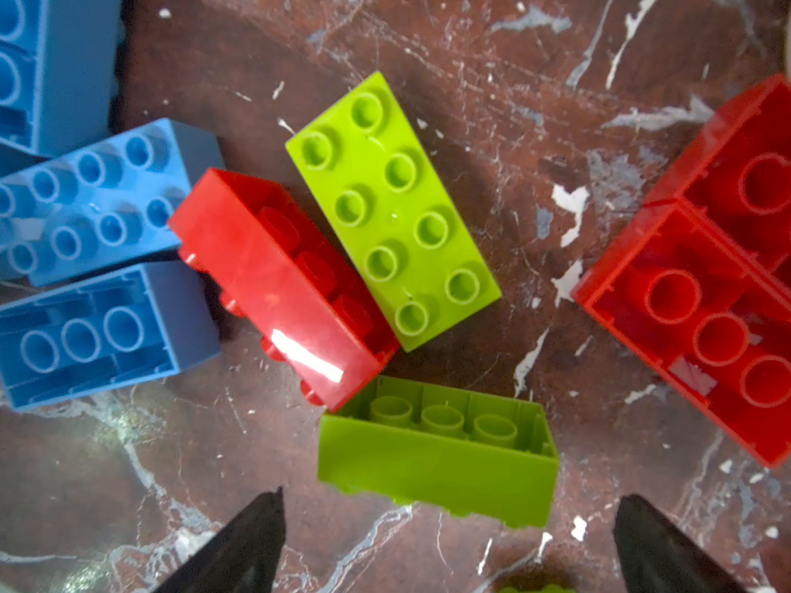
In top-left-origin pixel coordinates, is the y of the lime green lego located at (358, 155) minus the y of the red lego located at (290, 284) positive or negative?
Negative.
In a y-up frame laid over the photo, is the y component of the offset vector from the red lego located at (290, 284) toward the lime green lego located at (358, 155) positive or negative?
Positive.
